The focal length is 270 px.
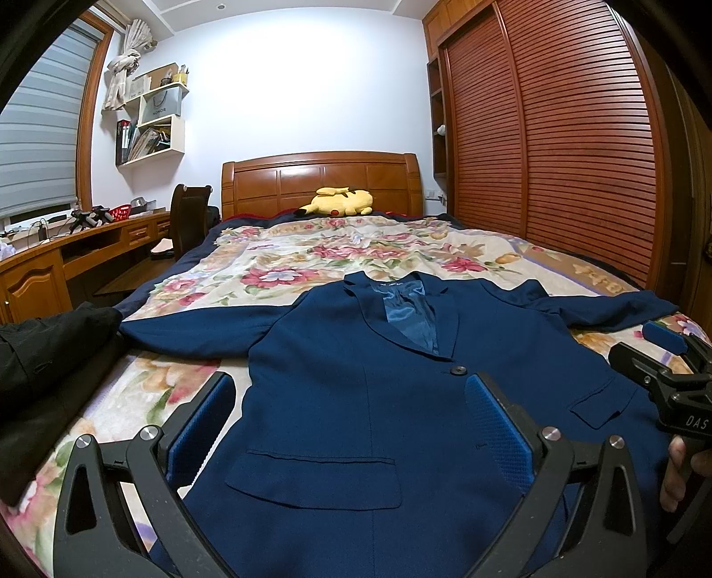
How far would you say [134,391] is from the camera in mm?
248

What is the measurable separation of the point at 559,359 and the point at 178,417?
0.379 metres

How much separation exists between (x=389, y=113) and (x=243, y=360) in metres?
1.977

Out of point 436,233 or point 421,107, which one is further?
point 421,107

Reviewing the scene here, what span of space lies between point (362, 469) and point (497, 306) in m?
0.371

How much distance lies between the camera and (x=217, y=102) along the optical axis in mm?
1417

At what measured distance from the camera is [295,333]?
1.057ft

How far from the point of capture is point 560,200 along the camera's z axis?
753 mm

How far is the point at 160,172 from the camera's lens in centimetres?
151.1

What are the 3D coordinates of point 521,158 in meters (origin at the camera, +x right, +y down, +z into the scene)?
(0.735, -0.604, 0.904)

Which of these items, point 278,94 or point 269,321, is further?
point 278,94

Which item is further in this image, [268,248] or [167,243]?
[167,243]

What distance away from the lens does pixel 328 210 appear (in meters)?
1.522

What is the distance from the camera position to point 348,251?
939 millimetres

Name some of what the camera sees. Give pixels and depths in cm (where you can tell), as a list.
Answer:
- black garment (40, 347)
- wooden headboard (320, 178): 166.8 cm
- yellow plush toy (340, 202): 154.0 cm
- navy blue suit jacket (356, 400): 23.8 cm
- floral blanket (311, 258): 85.1 cm

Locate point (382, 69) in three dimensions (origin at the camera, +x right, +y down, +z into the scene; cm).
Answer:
(23.6, -169.7, 150.5)

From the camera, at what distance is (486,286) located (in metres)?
0.502

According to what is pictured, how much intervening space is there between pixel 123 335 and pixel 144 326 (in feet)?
0.175
